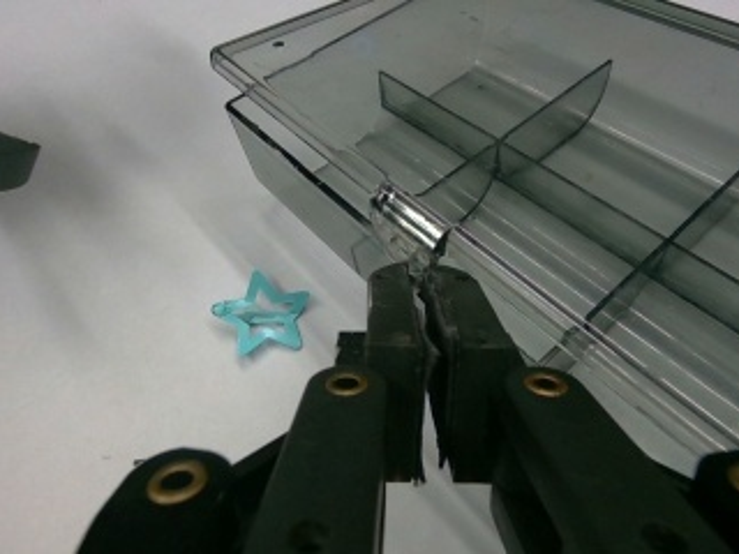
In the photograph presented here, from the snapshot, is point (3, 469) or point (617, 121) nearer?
point (3, 469)

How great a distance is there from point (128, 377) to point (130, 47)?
0.700ft

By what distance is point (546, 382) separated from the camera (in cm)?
6.8

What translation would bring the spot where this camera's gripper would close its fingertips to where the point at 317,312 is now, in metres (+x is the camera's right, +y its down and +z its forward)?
(-0.027, 0.005, 0.050)

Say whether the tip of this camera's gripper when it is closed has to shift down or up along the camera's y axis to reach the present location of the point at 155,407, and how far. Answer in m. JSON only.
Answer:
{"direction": "down", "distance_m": 0.033}

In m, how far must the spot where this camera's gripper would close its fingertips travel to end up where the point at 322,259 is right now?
0.069

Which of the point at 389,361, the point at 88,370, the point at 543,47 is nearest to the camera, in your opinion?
the point at 389,361

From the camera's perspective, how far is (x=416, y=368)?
7.2cm

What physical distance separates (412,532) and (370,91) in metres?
0.153

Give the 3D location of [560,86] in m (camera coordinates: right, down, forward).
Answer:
(0.080, -0.080, 0.208)

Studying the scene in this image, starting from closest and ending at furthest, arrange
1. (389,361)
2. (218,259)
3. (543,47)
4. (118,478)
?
(389,361) < (118,478) < (218,259) < (543,47)

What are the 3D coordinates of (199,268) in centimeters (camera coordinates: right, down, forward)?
(-6.1, -0.3, 18.0)

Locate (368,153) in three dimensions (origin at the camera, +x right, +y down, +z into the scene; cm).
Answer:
(0.0, -5.0, 20.3)

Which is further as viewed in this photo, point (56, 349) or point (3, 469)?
point (56, 349)

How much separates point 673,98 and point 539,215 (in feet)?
0.203

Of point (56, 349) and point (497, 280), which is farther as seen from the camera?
point (56, 349)

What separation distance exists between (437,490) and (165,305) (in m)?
0.108

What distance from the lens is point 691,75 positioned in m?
0.160

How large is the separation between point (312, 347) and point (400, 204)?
2.86 inches

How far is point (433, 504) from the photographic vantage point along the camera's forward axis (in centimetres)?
12.5

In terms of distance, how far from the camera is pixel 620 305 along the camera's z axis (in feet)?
0.447

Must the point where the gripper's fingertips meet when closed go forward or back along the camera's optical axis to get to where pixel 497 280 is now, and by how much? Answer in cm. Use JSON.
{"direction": "back", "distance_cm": 2.2}

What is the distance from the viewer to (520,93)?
0.704ft

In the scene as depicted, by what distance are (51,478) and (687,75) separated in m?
0.230

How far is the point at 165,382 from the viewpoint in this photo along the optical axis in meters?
0.155

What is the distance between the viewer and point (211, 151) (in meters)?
0.219

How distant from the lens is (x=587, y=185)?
6.98 inches
